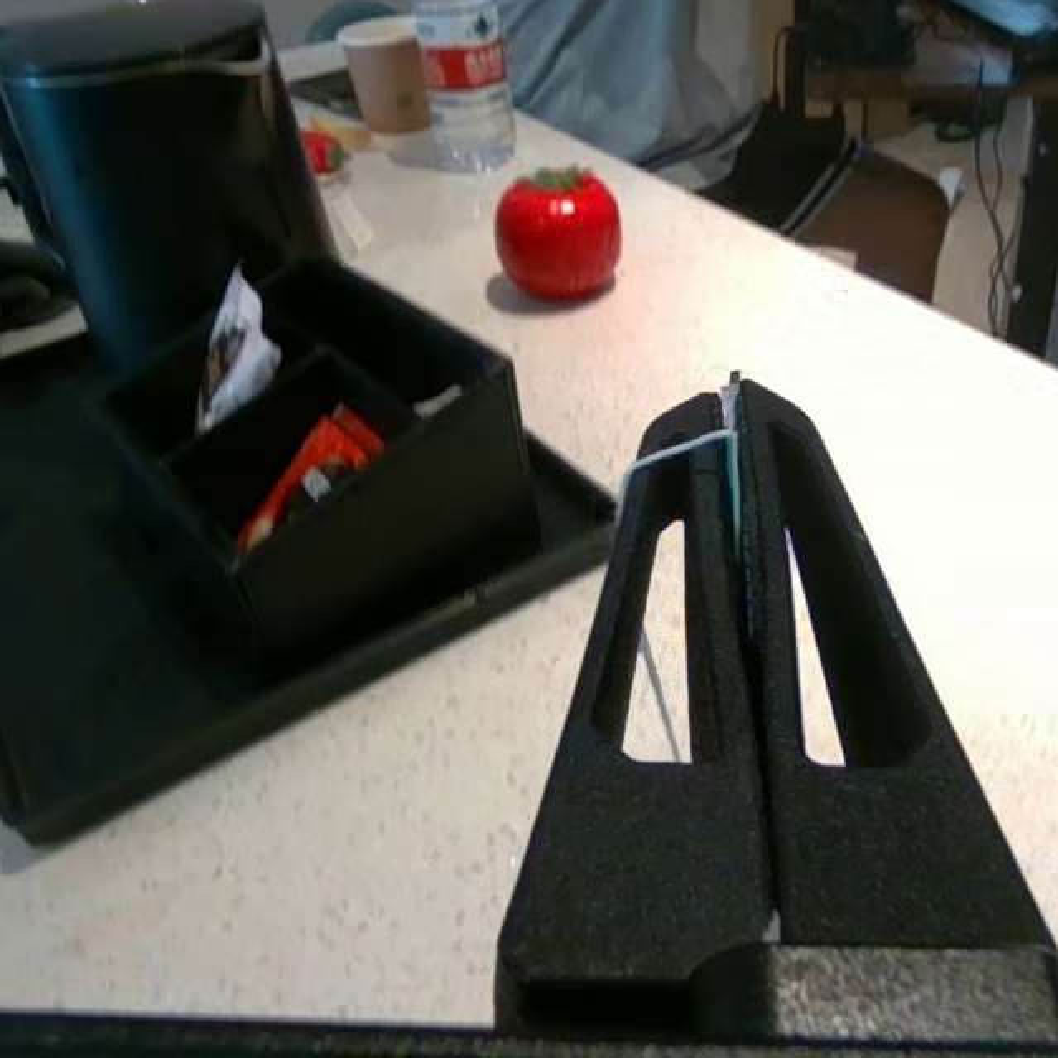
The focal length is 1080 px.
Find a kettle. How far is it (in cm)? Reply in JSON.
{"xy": [161, 186], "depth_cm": 47.3}
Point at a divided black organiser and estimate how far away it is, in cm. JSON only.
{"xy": [139, 658], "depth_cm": 41.6}
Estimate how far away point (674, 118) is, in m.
1.265
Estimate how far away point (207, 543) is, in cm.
36.7
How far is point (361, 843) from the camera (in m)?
0.340
